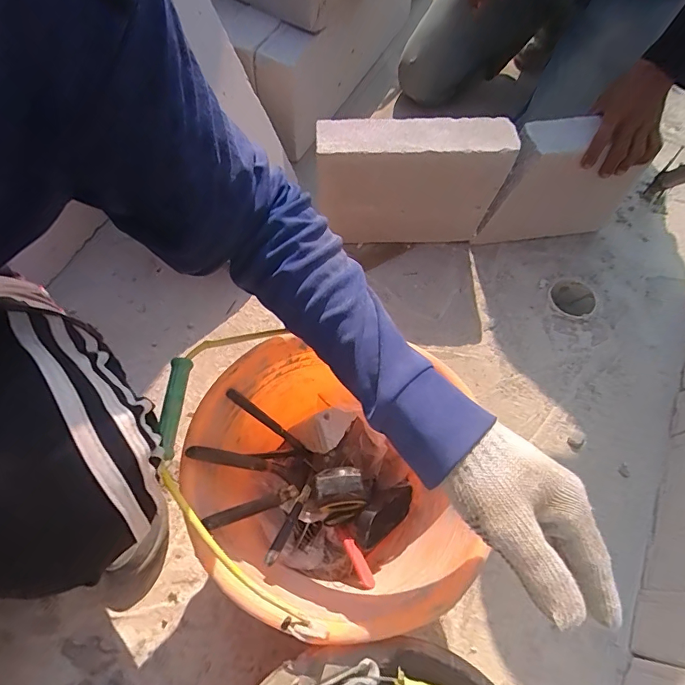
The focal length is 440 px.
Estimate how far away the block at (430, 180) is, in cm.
73.9
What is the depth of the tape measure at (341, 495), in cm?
52.5
